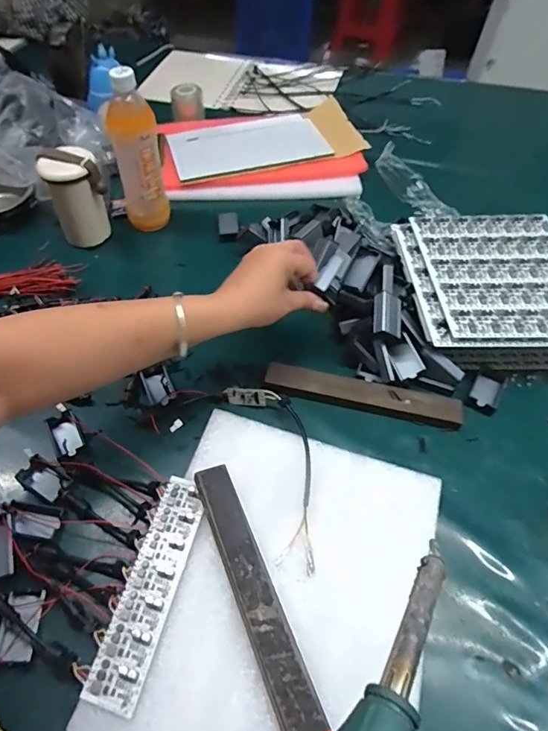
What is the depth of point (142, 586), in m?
0.368
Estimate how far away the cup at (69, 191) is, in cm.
65.7
